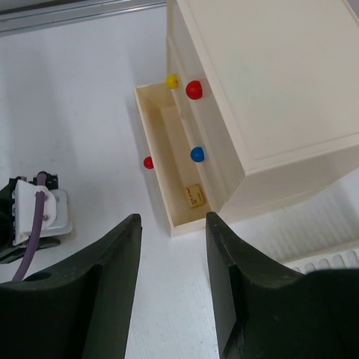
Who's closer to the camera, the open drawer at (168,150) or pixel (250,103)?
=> pixel (250,103)
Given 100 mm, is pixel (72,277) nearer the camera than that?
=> yep
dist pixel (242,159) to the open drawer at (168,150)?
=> about 272 mm
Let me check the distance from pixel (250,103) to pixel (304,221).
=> about 286 mm
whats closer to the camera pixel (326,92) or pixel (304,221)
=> pixel (326,92)
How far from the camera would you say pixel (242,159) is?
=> about 230 mm
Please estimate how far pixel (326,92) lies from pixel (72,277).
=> about 259 mm
